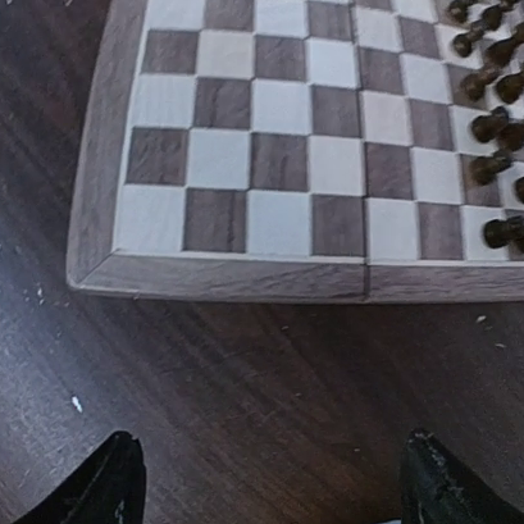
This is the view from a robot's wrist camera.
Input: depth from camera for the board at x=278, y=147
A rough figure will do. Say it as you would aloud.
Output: twenty-one centimetres
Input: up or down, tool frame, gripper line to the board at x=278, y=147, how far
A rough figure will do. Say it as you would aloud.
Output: three centimetres up
